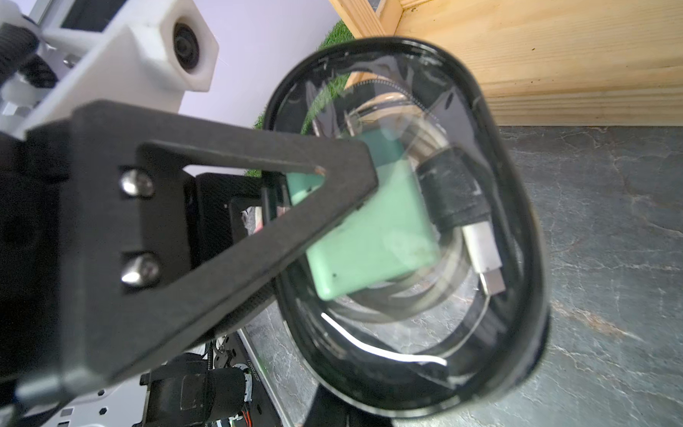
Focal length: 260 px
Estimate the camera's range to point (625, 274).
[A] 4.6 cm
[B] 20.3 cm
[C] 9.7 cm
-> B
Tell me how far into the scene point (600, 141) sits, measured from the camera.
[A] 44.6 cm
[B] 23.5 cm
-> B
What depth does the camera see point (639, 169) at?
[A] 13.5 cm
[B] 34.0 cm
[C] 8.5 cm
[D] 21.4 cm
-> D
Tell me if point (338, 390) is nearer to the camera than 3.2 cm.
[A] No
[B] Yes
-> A
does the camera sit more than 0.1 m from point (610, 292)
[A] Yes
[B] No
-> A
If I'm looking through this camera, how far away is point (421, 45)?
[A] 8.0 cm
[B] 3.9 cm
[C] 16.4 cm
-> A
